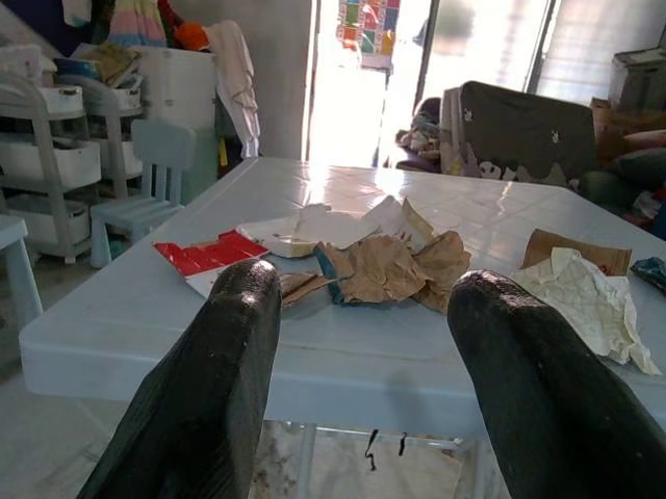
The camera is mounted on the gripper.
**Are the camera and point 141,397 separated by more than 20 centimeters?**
No

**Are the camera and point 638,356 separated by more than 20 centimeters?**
Yes

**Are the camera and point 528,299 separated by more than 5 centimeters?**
Yes

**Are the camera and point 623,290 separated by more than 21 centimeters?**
Yes

